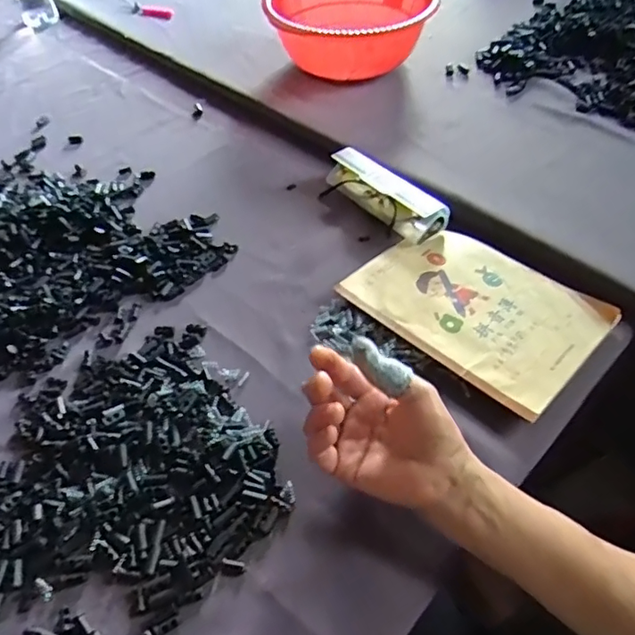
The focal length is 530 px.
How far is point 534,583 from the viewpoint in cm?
33.1

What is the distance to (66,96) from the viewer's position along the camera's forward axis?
81.6cm

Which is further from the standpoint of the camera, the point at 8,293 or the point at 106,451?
the point at 8,293

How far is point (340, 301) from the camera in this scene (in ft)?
1.663

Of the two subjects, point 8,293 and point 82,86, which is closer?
point 8,293

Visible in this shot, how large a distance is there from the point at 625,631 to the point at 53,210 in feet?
2.028

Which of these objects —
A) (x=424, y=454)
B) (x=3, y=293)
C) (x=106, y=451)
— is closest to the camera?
(x=424, y=454)

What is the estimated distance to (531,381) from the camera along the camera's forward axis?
430 mm

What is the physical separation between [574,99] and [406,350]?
18.65 inches

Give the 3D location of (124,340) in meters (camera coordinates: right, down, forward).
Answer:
(-0.177, 0.021, 0.491)

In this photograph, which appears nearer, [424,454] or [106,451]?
[424,454]

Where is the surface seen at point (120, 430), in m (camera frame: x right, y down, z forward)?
(-0.156, 0.089, 0.423)

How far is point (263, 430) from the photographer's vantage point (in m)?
0.423

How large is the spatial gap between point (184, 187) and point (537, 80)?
19.79 inches

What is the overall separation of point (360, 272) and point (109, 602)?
1.119 ft

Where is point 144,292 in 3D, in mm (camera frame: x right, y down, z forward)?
(-171, -25, 529)

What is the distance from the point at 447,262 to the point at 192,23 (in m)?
0.717

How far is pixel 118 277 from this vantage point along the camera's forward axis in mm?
531

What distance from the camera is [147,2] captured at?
3.302 feet

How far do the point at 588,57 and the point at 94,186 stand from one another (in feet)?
2.310

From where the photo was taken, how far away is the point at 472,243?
531 millimetres

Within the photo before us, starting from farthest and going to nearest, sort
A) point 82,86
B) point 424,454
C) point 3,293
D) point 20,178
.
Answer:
point 82,86, point 20,178, point 3,293, point 424,454

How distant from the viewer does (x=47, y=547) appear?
0.369 m
